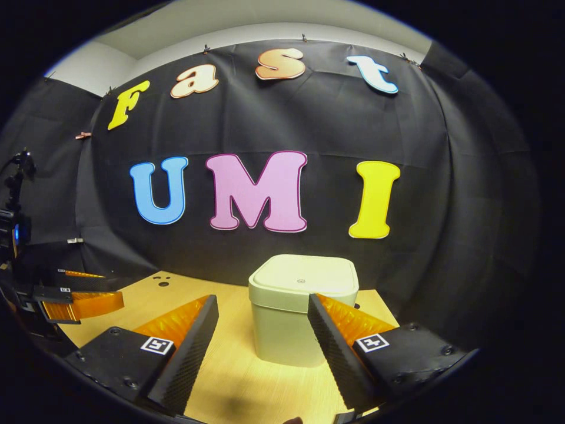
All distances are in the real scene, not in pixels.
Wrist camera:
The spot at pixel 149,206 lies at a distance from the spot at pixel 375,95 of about 103.7 cm.
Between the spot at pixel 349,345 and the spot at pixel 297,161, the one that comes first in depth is the spot at pixel 349,345.
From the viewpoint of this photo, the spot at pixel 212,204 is 65.8 cm away.
